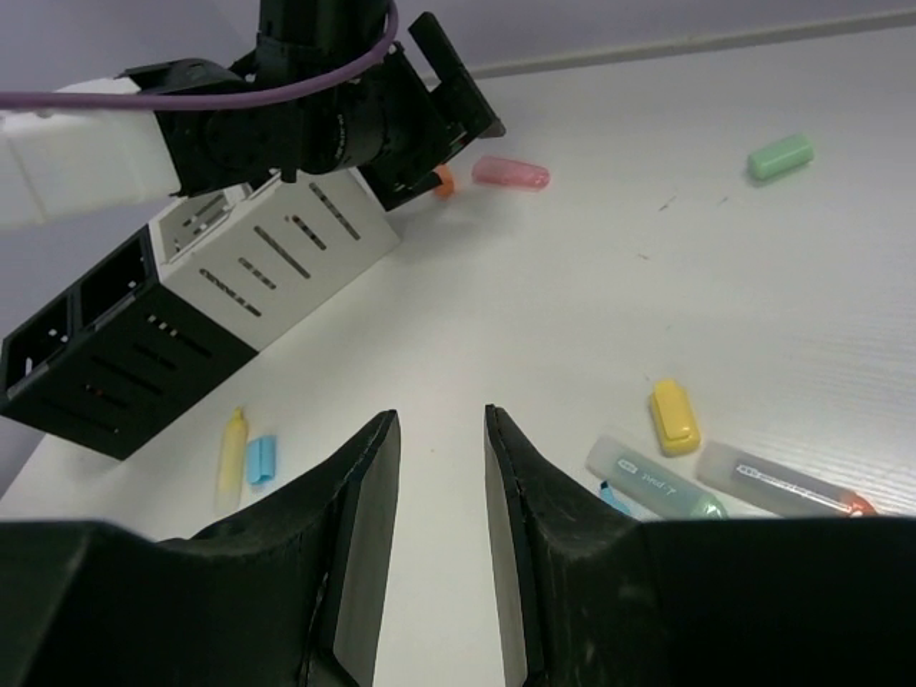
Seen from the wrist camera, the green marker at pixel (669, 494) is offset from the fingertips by 130 millimetres right.
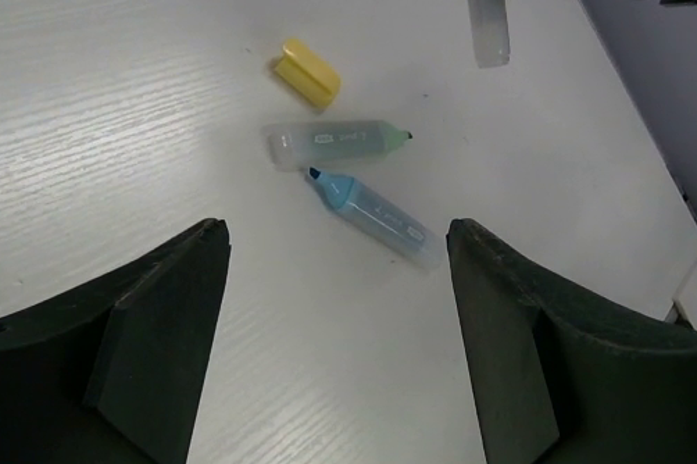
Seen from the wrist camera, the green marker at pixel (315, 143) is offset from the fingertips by 18 millimetres left.
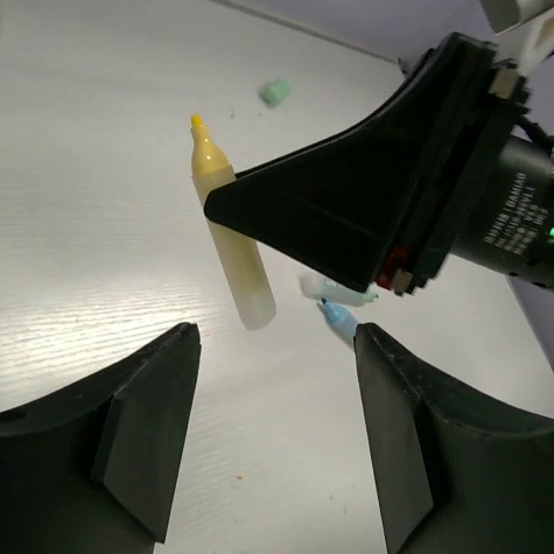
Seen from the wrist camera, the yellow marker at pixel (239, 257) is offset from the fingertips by 18 millimetres left.
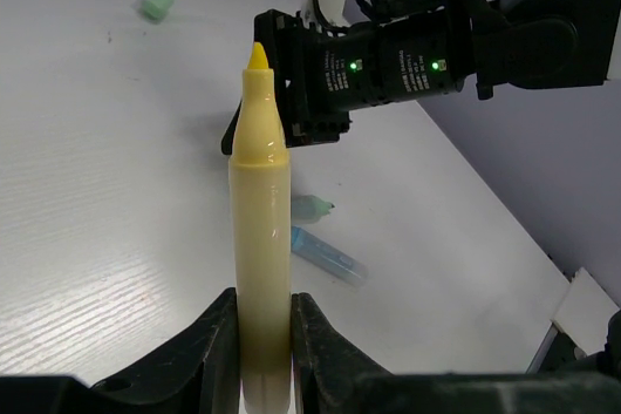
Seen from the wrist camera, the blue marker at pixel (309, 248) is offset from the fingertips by 28 millimetres right.
